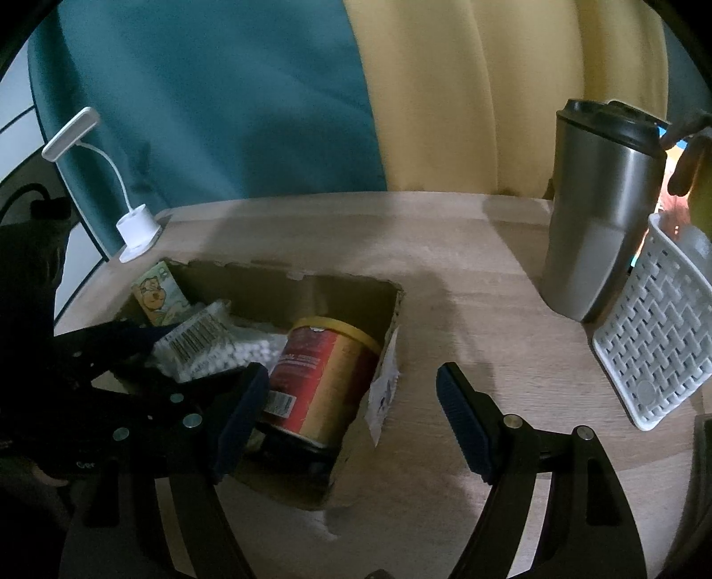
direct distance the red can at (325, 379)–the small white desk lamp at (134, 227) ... 56cm
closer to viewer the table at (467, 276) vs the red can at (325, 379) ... the red can
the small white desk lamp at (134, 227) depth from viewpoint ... 42cm
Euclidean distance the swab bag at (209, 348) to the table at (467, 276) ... 22cm
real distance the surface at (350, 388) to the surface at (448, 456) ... 8cm
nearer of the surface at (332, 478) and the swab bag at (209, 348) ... the surface at (332, 478)
